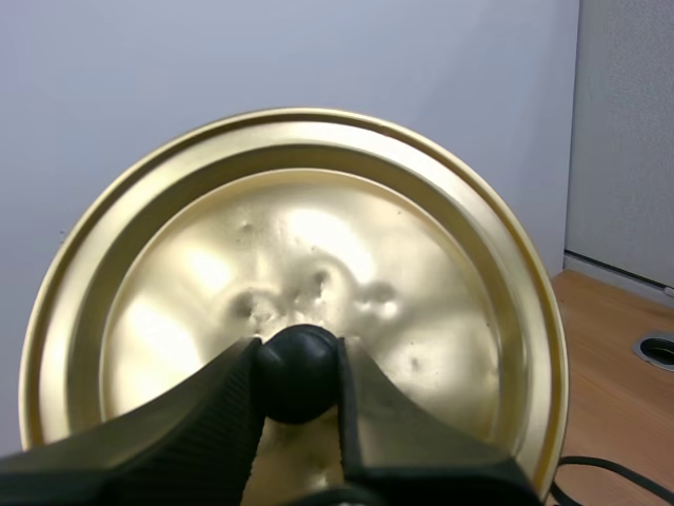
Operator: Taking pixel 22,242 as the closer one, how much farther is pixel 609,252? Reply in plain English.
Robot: 378 mm behind.
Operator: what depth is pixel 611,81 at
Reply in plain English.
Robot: Close to 610 mm.
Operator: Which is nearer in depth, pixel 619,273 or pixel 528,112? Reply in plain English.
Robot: Looks like pixel 528,112.
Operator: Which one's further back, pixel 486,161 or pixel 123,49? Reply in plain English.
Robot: It's pixel 486,161.
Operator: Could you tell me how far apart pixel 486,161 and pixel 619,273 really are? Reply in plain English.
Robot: I'd say 348 mm.
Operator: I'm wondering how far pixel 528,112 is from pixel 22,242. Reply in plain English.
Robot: ~646 mm
